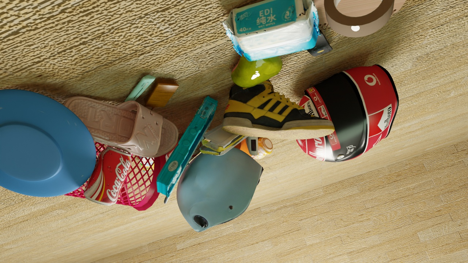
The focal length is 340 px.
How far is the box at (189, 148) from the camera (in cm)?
77.7
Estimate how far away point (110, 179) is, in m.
0.625
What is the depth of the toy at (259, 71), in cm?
65.2
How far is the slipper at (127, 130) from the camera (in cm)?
65.0
